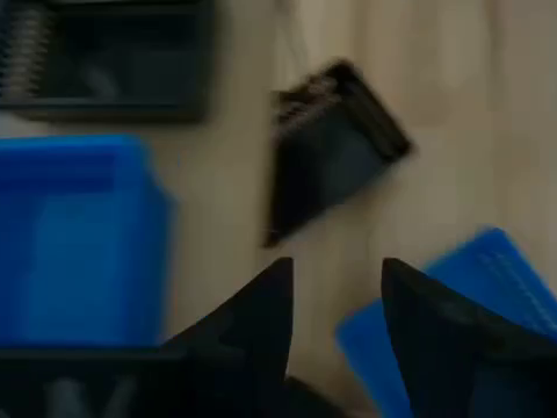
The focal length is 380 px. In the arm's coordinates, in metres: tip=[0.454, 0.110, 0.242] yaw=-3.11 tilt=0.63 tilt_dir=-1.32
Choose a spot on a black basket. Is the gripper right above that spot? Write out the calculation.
Black basket: pixel (60, 59)
Spot straight below the gripper: (364, 302)
Error right in the image ≈ -0.187 m
Error up in the image ≈ 0.150 m
Image right, in the arm's axes = (cos(yaw), sin(yaw)) = (cos(-3.11), sin(-3.11)) = (-1.000, -0.032)
Image up, in the arm's axes = (-sin(yaw), cos(yaw)) = (0.032, -1.000)
Move = error right × image right + error up × image up = -0.187 × (-1.000, -0.032) + 0.150 × (0.032, -1.000) = (0.192, -0.144) m
Target = tip + move = (0.454, 0.110) + (0.192, -0.144) = (0.646, -0.034) m
Distance to move = √(0.192² + (-0.144)²) = 0.240 m
Lined up (within 0.02 m)? 0.240 ≥ 0.02, so no
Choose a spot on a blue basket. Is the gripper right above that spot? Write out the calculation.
Blue basket: pixel (53, 204)
Spot straight below the gripper: (364, 302)
Error right in the image ≈ -0.178 m
Error up in the image ≈ 0.052 m
Image right, in the arm's axes = (cos(yaw), sin(yaw)) = (cos(-3.11), sin(-3.11)) = (-1.000, -0.032)
Image up, in the arm's axes = (-sin(yaw), cos(yaw)) = (0.032, -1.000)
Move = error right × image right + error up × image up = -0.178 × (-1.000, -0.032) + 0.052 × (0.032, -1.000) = (0.180, -0.046) m
Target = tip + move = (0.454, 0.110) + (0.180, -0.046) = (0.634, 0.064) m
Distance to move = √(0.180² + (-0.046)²) = 0.186 m
Lined up (within 0.02 m)? 0.186 ≥ 0.02, so no
